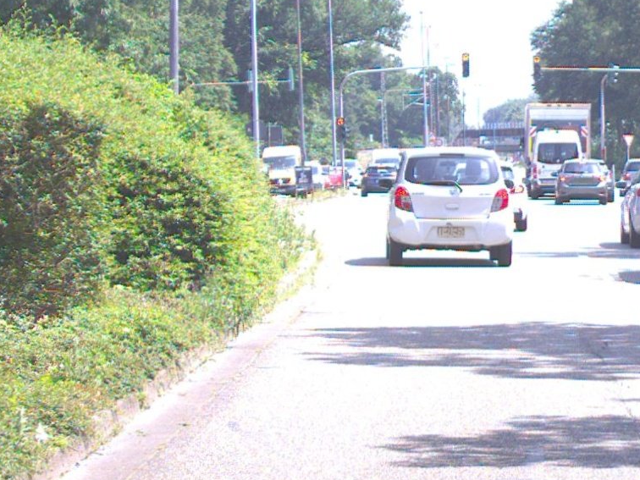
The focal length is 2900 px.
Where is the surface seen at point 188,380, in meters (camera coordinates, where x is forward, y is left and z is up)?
(17.56, 0.79, -0.84)

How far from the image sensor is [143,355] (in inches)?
655

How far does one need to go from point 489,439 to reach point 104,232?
4383 millimetres

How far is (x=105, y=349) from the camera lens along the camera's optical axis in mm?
16685

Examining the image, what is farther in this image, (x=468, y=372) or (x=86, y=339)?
(x=468, y=372)

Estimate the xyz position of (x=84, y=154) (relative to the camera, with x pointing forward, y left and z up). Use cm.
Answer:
(1847, 149, 54)

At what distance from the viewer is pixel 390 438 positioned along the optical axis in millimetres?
14889

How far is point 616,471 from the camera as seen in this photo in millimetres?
13257

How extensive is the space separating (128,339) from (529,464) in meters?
4.14

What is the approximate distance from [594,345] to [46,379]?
22.9ft

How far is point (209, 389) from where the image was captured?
17743 mm

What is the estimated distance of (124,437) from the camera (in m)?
14.5

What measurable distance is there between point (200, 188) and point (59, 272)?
4751 millimetres

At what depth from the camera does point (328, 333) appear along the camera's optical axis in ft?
74.9

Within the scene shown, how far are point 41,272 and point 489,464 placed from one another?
5.83m

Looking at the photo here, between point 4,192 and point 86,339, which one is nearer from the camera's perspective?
point 86,339

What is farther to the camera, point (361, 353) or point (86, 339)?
point (361, 353)

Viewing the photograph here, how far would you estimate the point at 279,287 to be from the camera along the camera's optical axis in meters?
24.8

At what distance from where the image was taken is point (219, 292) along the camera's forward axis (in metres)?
23.1

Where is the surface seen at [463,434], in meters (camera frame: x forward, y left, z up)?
(15.09, -0.75, -1.01)

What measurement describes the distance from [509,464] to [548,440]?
42.7 inches

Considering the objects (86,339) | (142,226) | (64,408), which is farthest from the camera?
(142,226)

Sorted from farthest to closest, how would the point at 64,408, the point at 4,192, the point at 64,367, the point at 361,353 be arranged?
the point at 361,353 → the point at 4,192 → the point at 64,367 → the point at 64,408
